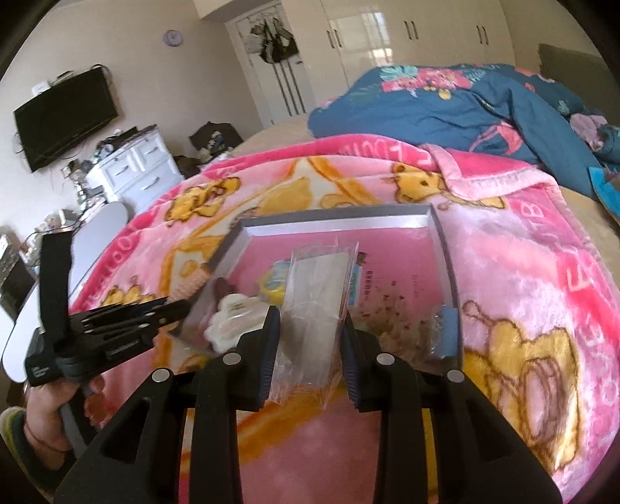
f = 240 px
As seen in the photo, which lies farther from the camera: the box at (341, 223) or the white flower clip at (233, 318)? the box
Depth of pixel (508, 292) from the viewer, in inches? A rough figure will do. around 7 inches
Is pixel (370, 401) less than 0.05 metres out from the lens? nope
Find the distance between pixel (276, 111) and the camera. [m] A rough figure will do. around 2.95 metres
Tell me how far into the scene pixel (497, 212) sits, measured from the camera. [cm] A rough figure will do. around 28 centimetres
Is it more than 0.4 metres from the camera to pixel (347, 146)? yep
